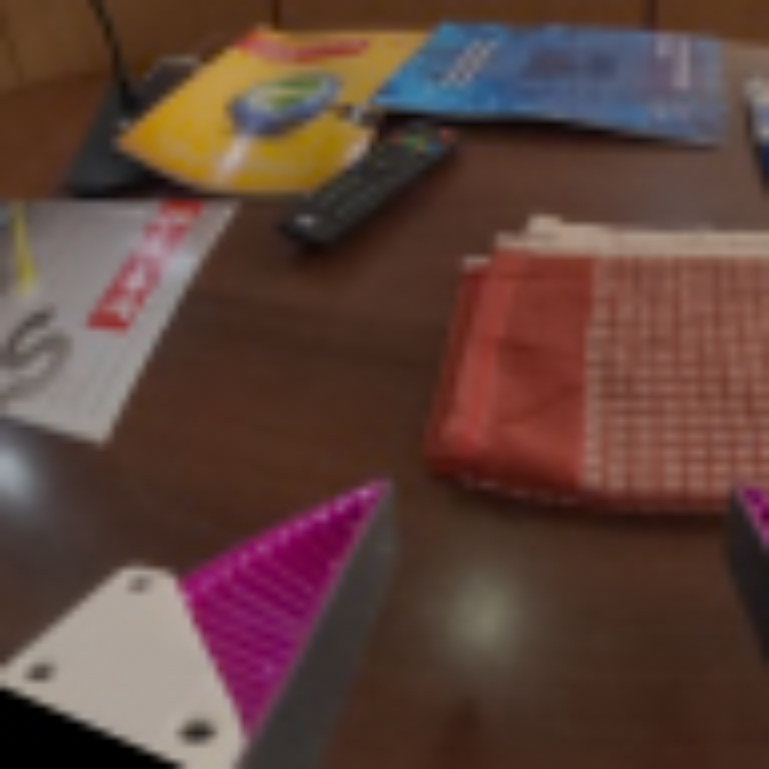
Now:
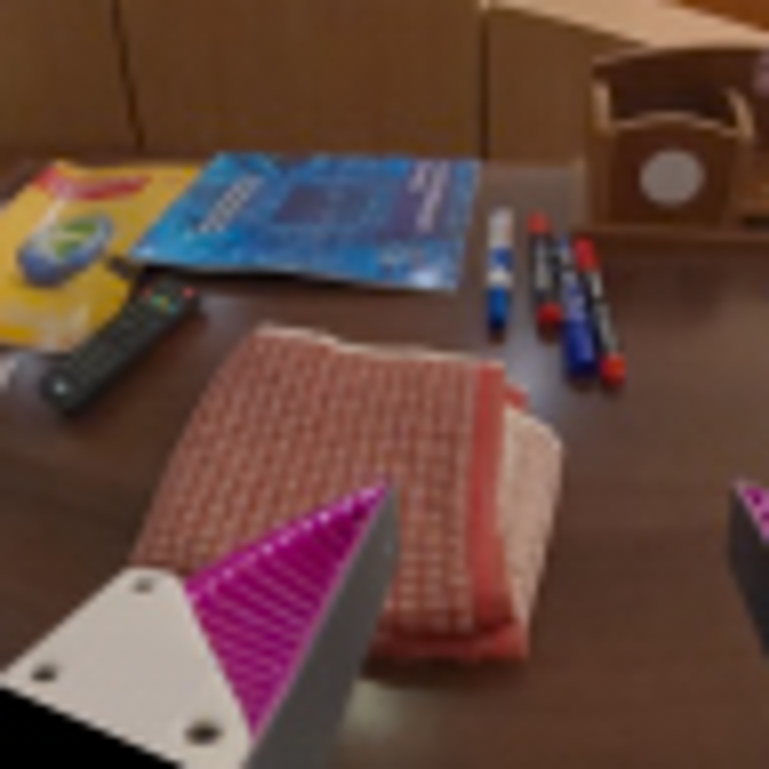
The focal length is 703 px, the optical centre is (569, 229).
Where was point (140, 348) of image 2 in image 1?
[399, 186]
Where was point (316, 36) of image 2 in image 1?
out of view
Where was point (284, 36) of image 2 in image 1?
out of view
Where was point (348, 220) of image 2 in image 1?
[601, 80]
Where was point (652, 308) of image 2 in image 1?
out of view
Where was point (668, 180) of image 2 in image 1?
out of view
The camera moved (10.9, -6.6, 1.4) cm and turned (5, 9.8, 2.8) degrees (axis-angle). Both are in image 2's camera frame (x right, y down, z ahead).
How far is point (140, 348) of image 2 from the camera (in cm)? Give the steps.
In image 1: (399, 186)
Lens distortion: too large to triangulate
Estimated depth ≈ 41.5 cm
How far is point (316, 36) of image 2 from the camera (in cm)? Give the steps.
In image 1: out of view, so can't triangulate
Estimated depth ≈ 212.1 cm
